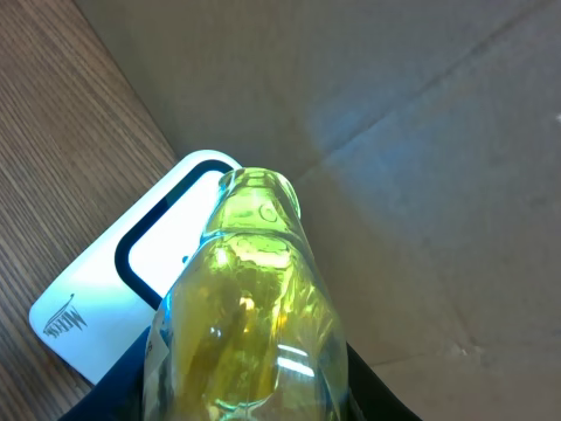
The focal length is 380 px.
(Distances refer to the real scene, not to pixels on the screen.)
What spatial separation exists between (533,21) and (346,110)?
0.092 metres

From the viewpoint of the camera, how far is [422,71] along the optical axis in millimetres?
194

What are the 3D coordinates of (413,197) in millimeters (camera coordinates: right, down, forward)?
(75, -8, 222)

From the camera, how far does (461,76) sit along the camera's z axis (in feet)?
0.609

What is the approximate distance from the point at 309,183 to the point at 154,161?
4.75 inches

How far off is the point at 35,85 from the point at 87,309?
6.98 inches

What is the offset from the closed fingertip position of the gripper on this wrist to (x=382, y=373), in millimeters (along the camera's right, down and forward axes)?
(83, 87, 193)

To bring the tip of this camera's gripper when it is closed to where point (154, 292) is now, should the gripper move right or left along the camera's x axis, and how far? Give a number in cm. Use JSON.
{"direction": "left", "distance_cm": 5.1}

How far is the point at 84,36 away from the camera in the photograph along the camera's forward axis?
29.4cm

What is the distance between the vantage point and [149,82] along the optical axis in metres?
0.308

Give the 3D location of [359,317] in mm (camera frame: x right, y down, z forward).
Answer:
(57, 77, 279)

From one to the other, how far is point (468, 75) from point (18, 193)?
0.253 m

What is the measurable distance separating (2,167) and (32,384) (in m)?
0.126

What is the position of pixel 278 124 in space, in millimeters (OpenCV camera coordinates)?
(-2, -58, 255)

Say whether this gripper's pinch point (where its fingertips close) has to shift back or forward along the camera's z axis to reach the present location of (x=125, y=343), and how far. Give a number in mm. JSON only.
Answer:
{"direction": "forward", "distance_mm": 76}

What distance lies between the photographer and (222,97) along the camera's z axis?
275 mm

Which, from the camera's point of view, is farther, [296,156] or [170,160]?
[170,160]

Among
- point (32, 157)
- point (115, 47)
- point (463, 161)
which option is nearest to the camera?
point (463, 161)

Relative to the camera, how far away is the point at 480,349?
0.770ft

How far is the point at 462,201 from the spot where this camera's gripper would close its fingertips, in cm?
15.8

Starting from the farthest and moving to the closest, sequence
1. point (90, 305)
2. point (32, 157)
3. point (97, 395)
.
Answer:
point (32, 157) > point (90, 305) > point (97, 395)

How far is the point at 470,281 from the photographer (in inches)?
8.74

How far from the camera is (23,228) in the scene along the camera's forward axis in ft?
0.687

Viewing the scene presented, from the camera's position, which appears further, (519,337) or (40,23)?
(40,23)

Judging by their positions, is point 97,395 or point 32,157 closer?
point 97,395

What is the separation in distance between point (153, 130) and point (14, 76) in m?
0.100

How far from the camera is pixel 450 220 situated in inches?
8.47
